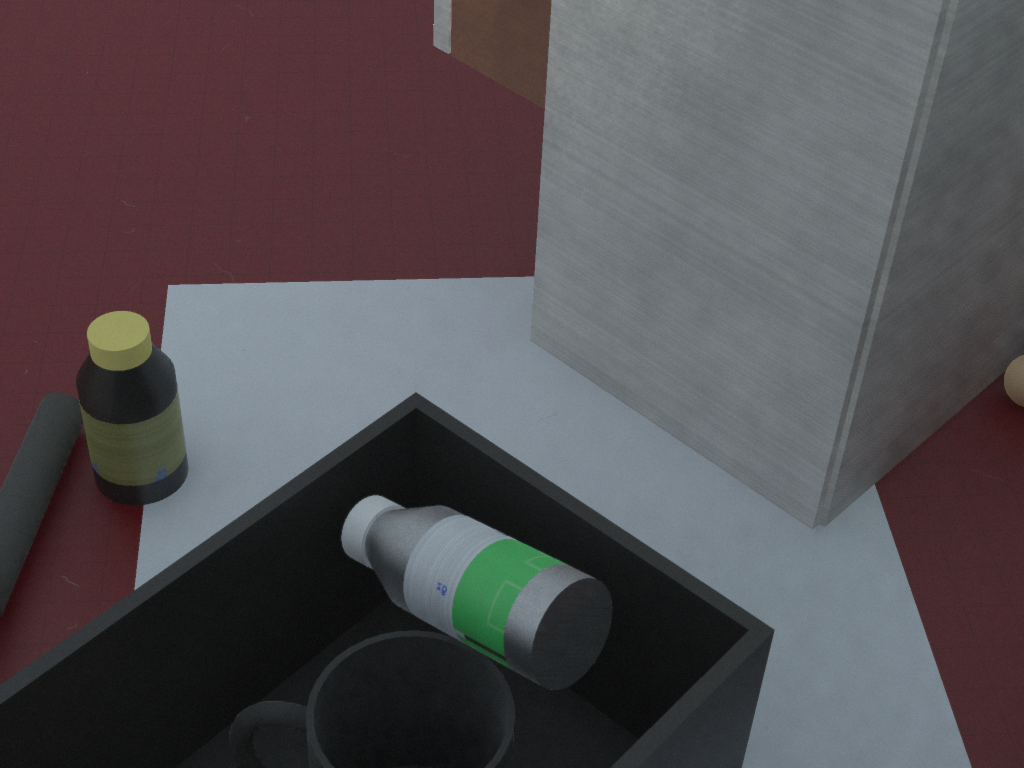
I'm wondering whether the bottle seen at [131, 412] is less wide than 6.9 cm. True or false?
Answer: true
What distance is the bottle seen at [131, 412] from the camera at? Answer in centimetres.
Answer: 79.8 cm
